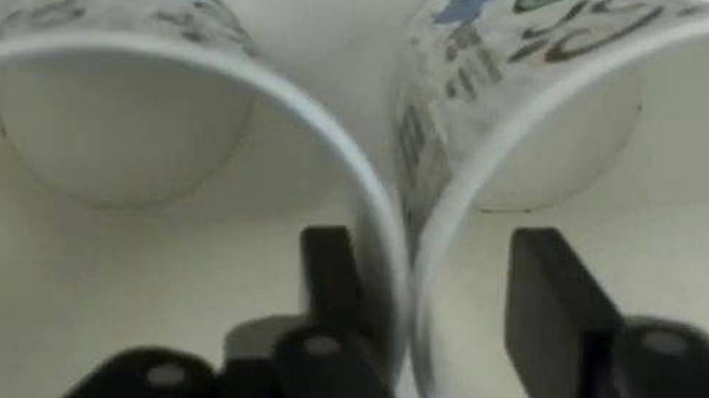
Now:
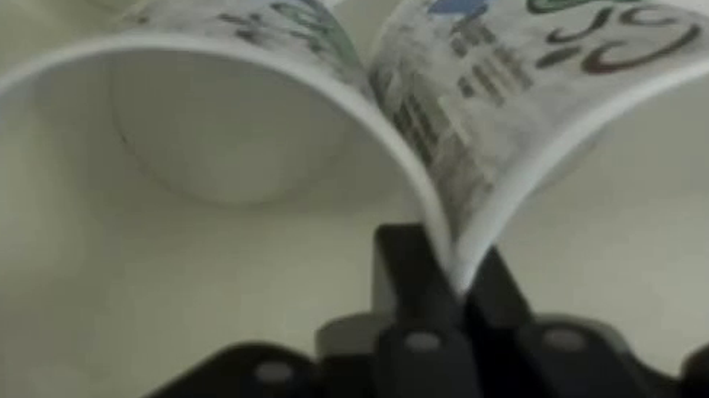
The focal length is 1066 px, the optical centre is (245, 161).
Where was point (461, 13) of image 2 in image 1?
moved
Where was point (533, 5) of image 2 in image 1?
moved
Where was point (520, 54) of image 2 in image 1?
moved
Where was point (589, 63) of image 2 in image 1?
moved
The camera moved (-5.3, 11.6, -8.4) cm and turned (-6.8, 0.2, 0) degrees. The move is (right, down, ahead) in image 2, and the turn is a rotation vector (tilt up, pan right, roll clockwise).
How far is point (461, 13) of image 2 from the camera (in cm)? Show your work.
Same point in image 1: it moved, so can't triangulate
Estimated depth ≈ 22.2 cm
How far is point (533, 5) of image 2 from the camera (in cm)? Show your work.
Same point in image 1: it moved, so can't triangulate
Estimated depth ≈ 19.9 cm
